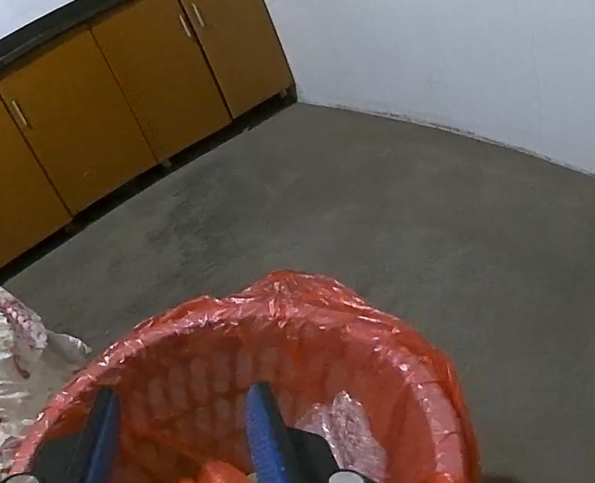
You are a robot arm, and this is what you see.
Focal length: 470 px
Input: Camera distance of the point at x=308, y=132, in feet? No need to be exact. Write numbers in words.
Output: Six feet
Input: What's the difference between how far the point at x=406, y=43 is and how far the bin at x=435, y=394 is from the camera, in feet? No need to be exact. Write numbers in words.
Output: Four feet
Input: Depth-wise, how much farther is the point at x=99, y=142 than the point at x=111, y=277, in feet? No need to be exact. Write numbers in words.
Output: One foot
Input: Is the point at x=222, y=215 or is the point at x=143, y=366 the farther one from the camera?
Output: The point at x=222, y=215
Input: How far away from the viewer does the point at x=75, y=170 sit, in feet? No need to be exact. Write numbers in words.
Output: Five feet
